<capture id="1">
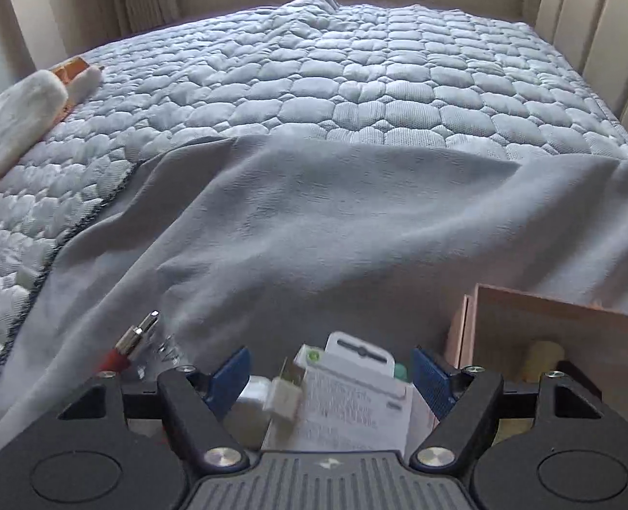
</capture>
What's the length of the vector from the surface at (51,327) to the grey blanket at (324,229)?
Roughly 26.5 cm
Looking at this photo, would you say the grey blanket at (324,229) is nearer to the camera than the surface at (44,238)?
Yep
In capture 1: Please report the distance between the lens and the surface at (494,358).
Roughly 20.1 cm
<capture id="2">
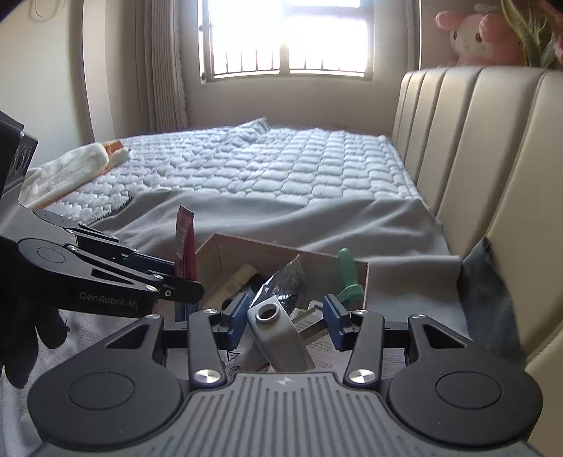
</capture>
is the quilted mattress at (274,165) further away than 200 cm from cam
Nope
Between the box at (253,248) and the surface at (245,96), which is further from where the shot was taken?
The surface at (245,96)
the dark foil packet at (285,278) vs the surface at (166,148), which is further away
The surface at (166,148)
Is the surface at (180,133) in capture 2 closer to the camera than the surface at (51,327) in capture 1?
Nope
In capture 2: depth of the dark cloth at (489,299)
Roughly 23.8 cm
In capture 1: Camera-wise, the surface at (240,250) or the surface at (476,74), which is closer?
The surface at (240,250)
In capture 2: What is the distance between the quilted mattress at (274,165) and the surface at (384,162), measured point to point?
Roughly 35.3 cm
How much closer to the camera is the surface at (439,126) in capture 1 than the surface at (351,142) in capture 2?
58.0 cm
